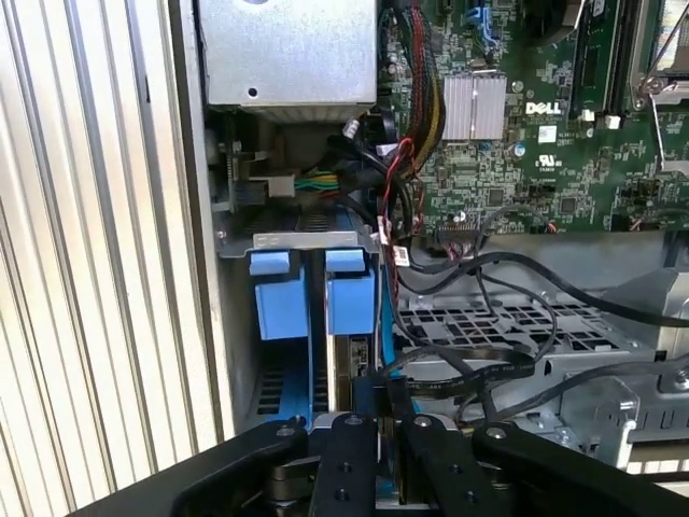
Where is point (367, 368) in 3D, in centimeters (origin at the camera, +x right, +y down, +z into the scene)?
(1.2, 5.1, 20.7)

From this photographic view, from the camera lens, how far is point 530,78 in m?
0.301

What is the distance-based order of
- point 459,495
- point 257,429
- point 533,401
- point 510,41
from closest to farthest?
1. point 459,495
2. point 257,429
3. point 533,401
4. point 510,41

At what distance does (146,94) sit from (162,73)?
18 millimetres

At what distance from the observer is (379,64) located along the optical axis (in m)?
0.281

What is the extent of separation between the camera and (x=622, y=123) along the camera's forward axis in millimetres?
296

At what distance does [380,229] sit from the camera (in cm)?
27.2

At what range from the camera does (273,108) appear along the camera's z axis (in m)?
0.165

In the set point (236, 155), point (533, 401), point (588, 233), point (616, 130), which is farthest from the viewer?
point (588, 233)

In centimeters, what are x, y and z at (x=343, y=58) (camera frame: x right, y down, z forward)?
(0.0, -7.5, 15.5)

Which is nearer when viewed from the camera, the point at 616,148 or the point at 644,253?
the point at 616,148

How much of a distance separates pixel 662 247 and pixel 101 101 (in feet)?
1.490

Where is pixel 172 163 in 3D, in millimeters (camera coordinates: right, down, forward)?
(-126, -74, 313)

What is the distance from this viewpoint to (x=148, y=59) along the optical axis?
295 mm

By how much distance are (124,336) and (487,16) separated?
1.166 ft

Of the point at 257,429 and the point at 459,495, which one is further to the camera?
the point at 257,429

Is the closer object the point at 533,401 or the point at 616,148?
the point at 533,401

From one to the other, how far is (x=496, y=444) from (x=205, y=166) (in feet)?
0.435

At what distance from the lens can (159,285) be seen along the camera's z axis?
0.335 m

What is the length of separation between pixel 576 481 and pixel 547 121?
29.0 cm

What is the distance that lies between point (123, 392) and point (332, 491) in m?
0.336

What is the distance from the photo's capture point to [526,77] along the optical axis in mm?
300

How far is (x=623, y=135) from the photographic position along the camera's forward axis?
317 millimetres
